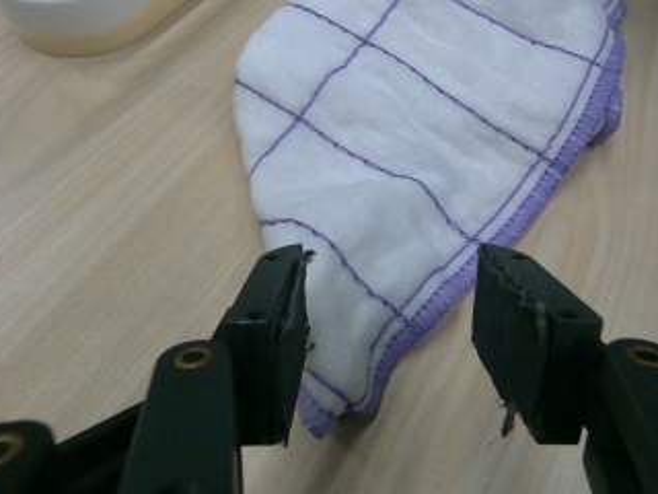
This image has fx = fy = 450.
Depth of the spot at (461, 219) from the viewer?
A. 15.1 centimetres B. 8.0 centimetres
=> A
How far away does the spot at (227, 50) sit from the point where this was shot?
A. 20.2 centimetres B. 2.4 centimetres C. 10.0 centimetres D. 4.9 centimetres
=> A
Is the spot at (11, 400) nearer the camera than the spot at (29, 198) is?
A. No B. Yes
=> B
